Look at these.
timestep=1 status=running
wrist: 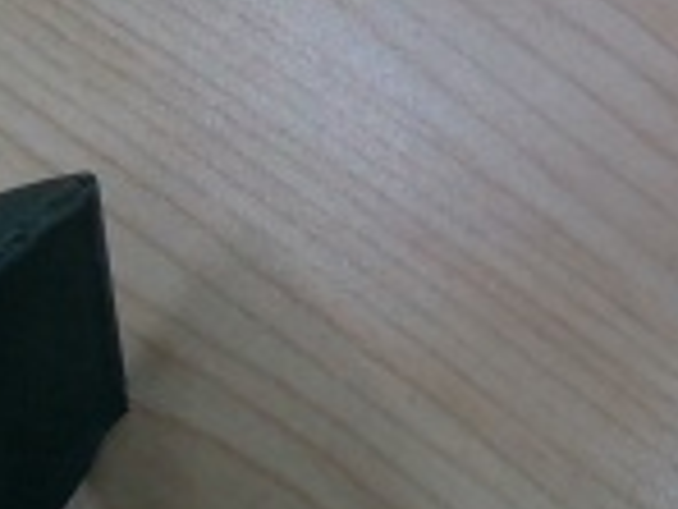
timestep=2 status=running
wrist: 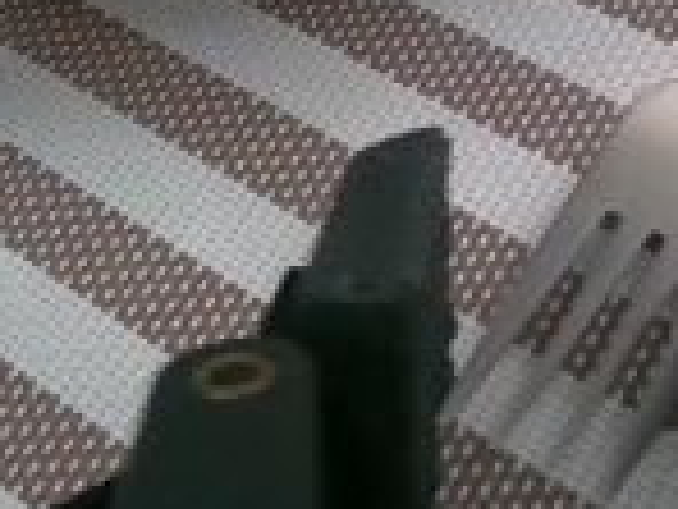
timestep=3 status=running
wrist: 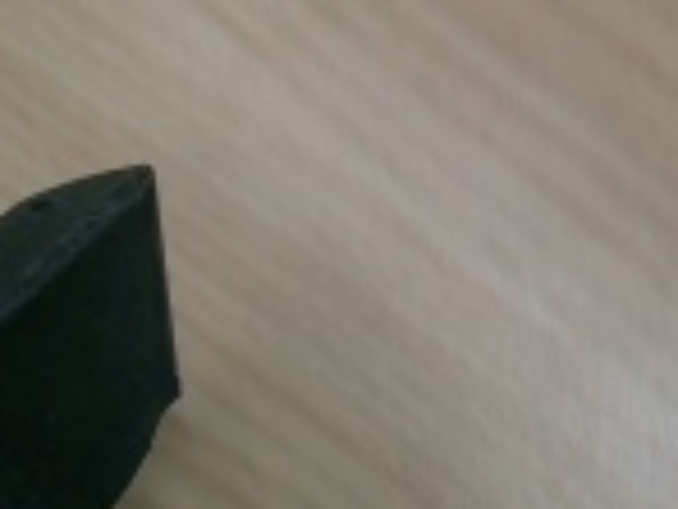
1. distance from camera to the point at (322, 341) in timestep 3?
approximately 11.3 cm
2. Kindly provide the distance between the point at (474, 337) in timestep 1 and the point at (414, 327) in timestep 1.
approximately 0.6 cm
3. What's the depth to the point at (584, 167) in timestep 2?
approximately 12.5 cm
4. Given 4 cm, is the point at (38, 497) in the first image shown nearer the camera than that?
nope
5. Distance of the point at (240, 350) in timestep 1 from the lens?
approximately 10.4 cm
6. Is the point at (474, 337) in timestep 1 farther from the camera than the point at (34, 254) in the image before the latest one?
nope
